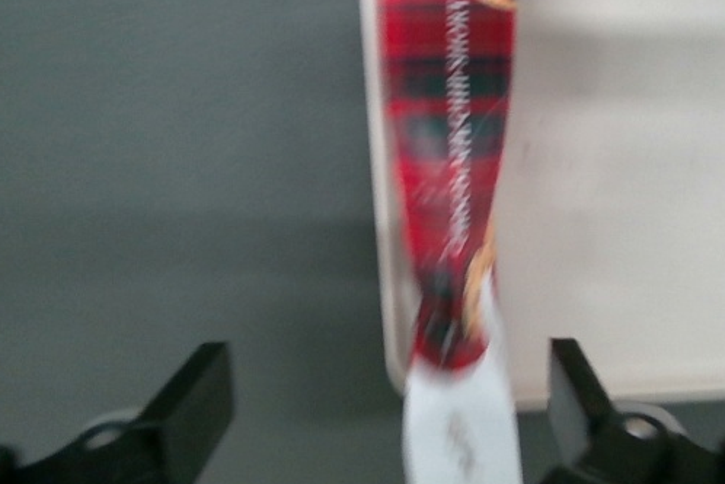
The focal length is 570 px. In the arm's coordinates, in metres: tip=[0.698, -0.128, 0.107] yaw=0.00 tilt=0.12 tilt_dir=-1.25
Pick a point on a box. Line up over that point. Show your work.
Box: at (446, 121)
Going straight down, the gripper lands at: (391, 215)
Offset right in the image ~ 0.020 m
Offset up in the image ~ 0.060 m
Image right, in the arm's axes = (cos(yaw), sin(yaw)) = (cos(0.00), sin(0.00)) = (1.000, 0.000)
Image up, in the arm's axes = (-sin(yaw), cos(yaw)) = (0.000, 1.000)
Move = offset right * image right + offset up * image up = 0.020 * (1.000, 0.000) + 0.060 * (0.000, 1.000) = (0.020, 0.060) m
New position = tip + move = (0.698, -0.128) + (0.020, 0.060) = (0.718, -0.068) m
Distance to move = sqrt(0.020**2 + 0.060**2) = 0.063 m
Already lined up (within 0.02 m)? 0.063 >= 0.02, so no
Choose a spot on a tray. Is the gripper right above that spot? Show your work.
Tray: at (715, 96)
Going straight down, the gripper lands at: (391, 215)
Offset right in the image ~ 0.147 m
Offset up in the image ~ 0.052 m
Image right, in the arm's axes = (cos(yaw), sin(yaw)) = (cos(0.00), sin(0.00)) = (1.000, 0.000)
Image up, in the arm's axes = (-sin(yaw), cos(yaw)) = (0.000, 1.000)
Move = offset right * image right + offset up * image up = 0.147 * (1.000, 0.000) + 0.052 * (0.000, 1.000) = (0.147, 0.052) m
New position = tip + move = (0.698, -0.128) + (0.147, 0.052) = (0.845, -0.076) m
Distance to move = sqrt(0.147**2 + 0.052**2) = 0.156 m
Lined up (within 0.02 m)? 0.156 >= 0.02, so no
